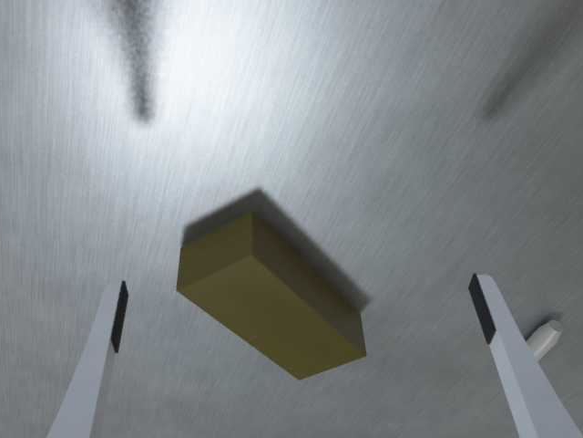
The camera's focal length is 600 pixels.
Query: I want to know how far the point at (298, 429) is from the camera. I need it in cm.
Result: 30.3 cm
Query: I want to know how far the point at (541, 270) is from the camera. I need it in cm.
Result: 21.7 cm
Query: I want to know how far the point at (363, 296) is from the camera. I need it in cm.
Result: 22.3 cm
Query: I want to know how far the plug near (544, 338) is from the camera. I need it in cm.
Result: 23.7 cm
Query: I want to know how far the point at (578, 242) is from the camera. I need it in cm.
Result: 20.6 cm
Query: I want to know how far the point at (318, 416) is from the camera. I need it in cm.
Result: 29.3 cm
